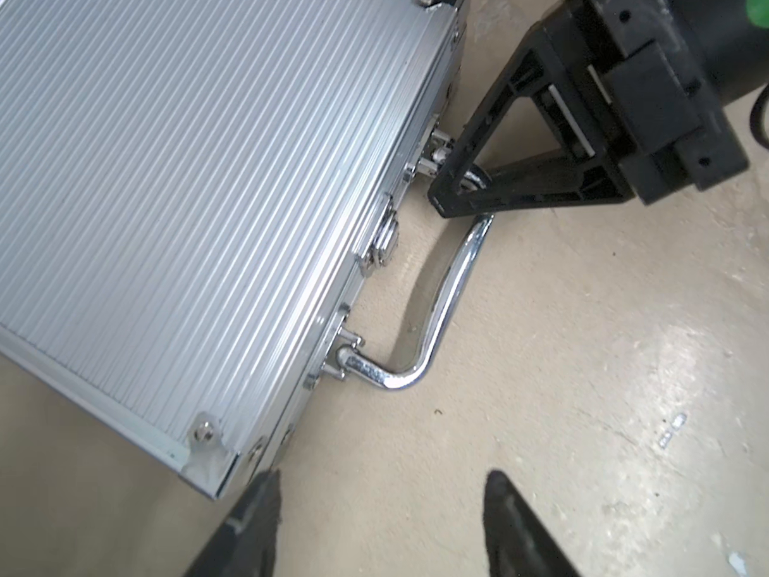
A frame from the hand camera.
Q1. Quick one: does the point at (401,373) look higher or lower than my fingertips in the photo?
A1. higher

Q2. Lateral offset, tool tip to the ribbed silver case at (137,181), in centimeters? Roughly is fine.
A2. left: 10 centimeters

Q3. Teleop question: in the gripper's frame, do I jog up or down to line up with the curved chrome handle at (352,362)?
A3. down

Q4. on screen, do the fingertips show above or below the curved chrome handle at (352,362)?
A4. below

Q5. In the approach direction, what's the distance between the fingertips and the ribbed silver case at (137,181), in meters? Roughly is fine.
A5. 0.10 meters

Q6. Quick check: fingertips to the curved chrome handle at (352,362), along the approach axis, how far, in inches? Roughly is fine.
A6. 3 inches

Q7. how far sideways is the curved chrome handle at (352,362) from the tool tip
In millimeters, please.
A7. left: 13 millimeters

